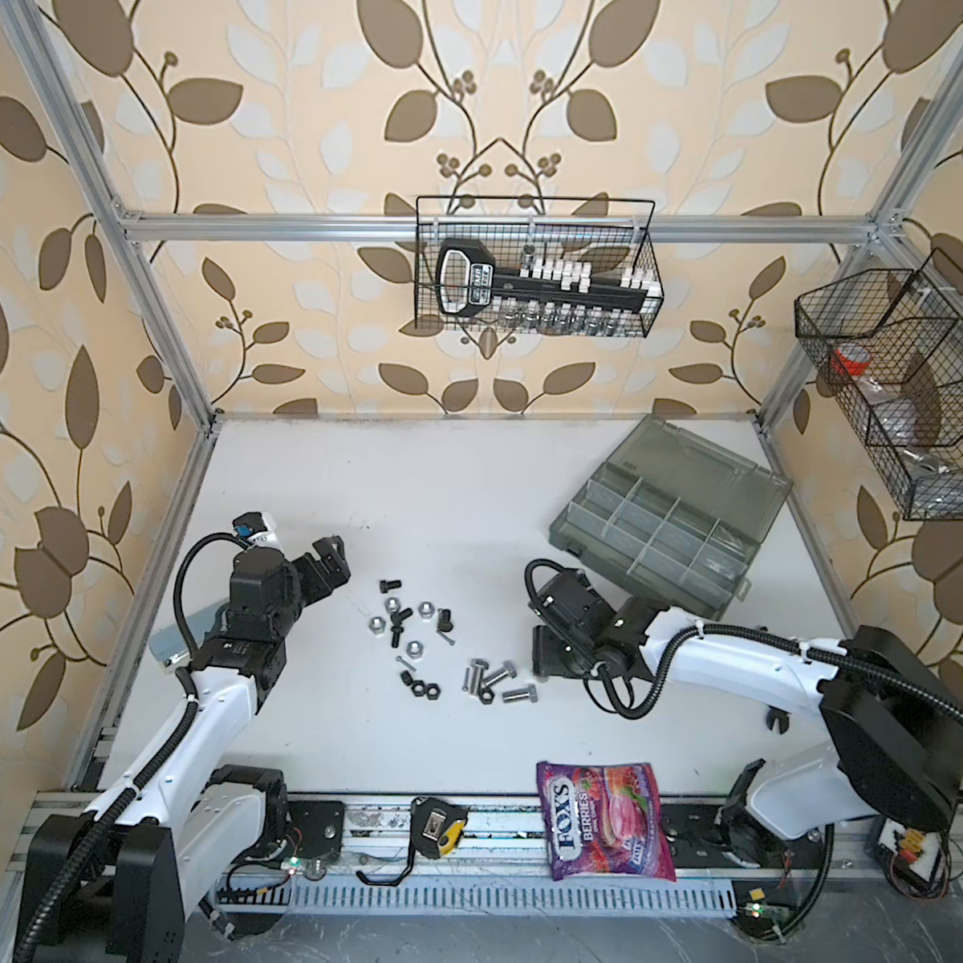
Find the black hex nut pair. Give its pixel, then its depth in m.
(419, 688), 0.875 m
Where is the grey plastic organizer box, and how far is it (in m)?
(674, 514), 1.059 m
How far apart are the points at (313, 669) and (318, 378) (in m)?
0.56
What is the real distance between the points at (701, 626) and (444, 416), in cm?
79.9
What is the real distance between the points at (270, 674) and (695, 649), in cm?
42.9
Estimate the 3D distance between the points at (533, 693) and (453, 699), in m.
0.12
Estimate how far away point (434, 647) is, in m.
0.92
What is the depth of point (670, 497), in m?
1.04
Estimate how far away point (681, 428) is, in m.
1.20
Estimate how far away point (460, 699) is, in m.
0.87
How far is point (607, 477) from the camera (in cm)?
110.9
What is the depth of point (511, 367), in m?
1.17
